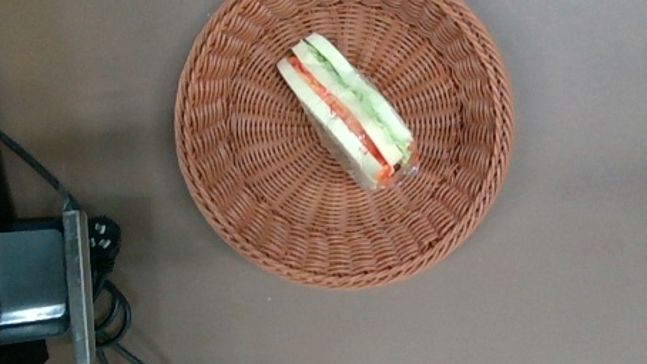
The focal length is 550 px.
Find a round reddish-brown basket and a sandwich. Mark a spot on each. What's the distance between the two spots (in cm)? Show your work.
Round reddish-brown basket: at (254, 166), depth: about 52.9 cm
Sandwich: at (348, 112), depth: about 43.3 cm
Offset across the image: about 9.8 cm
Depth offset = 52.9 - 43.3 = 9.6 cm
Total distance = sqrt(offset across the image^2 + depth offset^2) = sqrt(9.8^2 + 9.6^2) = 13.7 cm
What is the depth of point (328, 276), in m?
0.515
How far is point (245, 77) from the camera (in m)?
0.510
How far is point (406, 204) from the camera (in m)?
0.538
